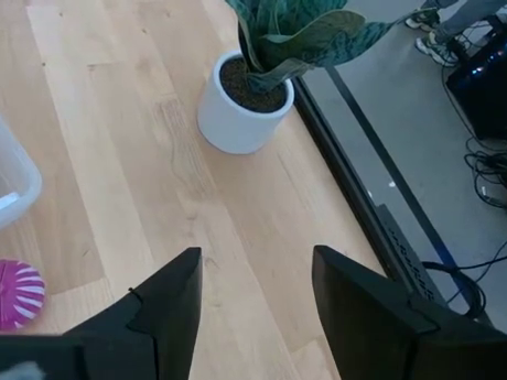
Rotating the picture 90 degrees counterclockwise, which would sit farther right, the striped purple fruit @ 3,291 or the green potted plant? The striped purple fruit.
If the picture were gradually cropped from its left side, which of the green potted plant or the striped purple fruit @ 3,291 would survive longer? The green potted plant.
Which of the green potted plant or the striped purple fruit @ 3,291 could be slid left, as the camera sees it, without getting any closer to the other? The striped purple fruit.
